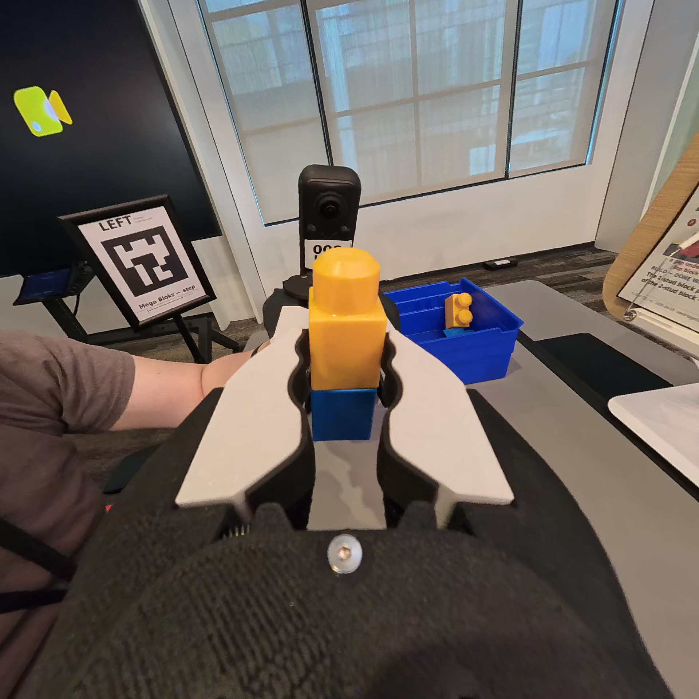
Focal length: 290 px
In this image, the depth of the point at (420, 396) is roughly 0.090 m.
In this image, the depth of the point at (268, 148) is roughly 2.463 m.
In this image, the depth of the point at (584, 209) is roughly 2.786 m.
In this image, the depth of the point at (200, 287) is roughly 0.919 m.
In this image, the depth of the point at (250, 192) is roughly 2.540 m.
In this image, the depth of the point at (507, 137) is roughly 2.529 m.
